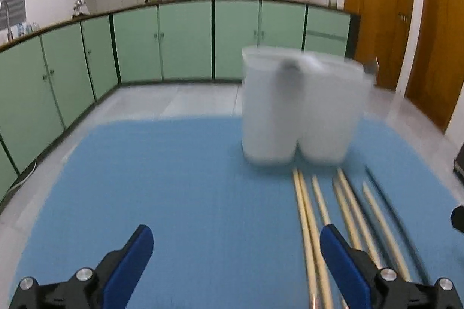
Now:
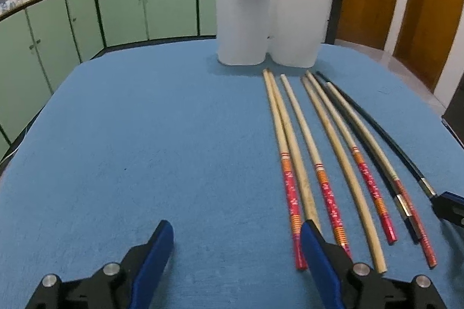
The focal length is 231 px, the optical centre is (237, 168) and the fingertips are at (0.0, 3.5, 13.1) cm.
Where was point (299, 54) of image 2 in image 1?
[330, 148]
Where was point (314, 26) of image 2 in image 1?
[346, 119]
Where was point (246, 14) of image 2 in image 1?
[279, 110]
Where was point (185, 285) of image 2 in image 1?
out of view
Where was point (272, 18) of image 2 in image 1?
[305, 112]
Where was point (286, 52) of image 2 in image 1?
[316, 145]
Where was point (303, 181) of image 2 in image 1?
out of view
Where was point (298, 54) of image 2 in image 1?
[329, 148]
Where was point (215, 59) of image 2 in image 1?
[239, 150]
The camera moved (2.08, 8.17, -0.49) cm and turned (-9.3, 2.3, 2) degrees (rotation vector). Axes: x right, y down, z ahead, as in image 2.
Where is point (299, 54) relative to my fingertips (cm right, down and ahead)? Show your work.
Same point in image 1: (330, 148)
Lens distortion: too large to triangulate
Depth by eye ≈ 27.8 cm
Right of the camera ≈ 8.4 cm
Down from the camera ≈ -15.6 cm
Offset = (right, down, depth) − fingertips = (8.4, -15.6, 27.8) − (0.0, 3.5, 13.1) = (8.4, -19.1, 14.7) cm
Between the fingers? no
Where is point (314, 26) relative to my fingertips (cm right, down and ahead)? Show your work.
Same point in image 1: (346, 119)
Lens distortion: too large to triangulate
Depth by eye ≈ 24.5 cm
Right of the camera ≈ 9.9 cm
Down from the camera ≈ -18.3 cm
Offset = (right, down, depth) − fingertips = (9.9, -18.3, 24.5) − (0.0, 3.5, 13.1) = (9.9, -21.8, 11.4) cm
Between the fingers? no
